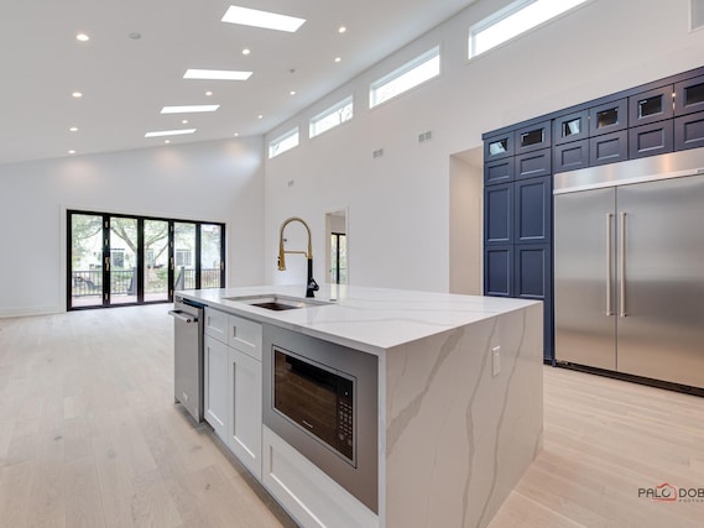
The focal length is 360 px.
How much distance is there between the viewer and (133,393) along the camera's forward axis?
10.2ft

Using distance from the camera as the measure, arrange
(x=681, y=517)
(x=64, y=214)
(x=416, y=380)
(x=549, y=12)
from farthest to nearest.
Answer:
(x=64, y=214) → (x=549, y=12) → (x=681, y=517) → (x=416, y=380)

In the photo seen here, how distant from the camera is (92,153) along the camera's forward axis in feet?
26.4

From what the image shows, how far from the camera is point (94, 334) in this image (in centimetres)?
553

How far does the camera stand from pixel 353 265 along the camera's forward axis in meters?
7.25

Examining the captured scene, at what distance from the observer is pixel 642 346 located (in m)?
3.17

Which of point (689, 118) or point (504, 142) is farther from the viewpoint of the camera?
point (504, 142)

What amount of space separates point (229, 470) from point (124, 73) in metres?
4.86

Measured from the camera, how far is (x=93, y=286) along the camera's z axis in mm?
8167

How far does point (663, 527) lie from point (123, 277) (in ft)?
31.9

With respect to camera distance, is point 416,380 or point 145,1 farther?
point 145,1

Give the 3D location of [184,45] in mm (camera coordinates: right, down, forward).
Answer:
(-1962, -2580, 4277)

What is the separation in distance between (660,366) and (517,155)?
2.50m

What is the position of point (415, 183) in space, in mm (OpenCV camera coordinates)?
(1053, -1334, 5919)

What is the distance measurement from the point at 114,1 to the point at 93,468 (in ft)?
12.0

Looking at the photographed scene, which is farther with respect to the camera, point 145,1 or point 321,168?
point 321,168

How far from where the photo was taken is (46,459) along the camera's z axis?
2091 millimetres

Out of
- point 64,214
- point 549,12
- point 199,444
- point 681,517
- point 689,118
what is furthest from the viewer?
point 64,214

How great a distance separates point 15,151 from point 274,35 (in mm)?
5339

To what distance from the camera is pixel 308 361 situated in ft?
4.53

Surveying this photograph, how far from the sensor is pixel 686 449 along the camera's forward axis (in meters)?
2.08

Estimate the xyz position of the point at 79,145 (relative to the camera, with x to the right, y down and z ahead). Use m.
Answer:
(-5.23, -2.29, 7.05)

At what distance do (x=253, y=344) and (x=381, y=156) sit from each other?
215 inches
